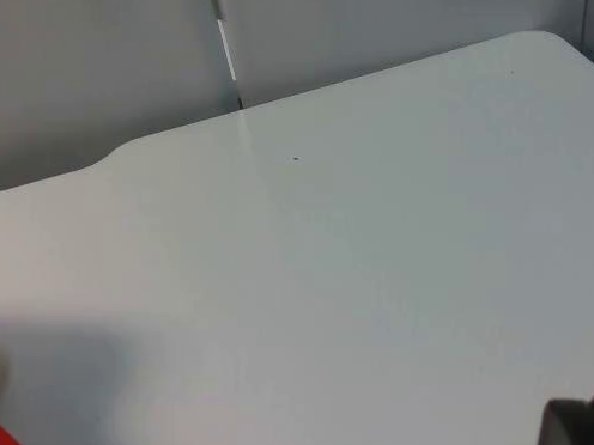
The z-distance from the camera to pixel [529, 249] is 56 cm.
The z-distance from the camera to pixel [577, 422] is 11 cm.
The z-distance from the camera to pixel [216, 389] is 51 cm.
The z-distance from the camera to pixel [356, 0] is 77 cm.
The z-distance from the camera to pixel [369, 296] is 55 cm.
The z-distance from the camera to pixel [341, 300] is 55 cm.
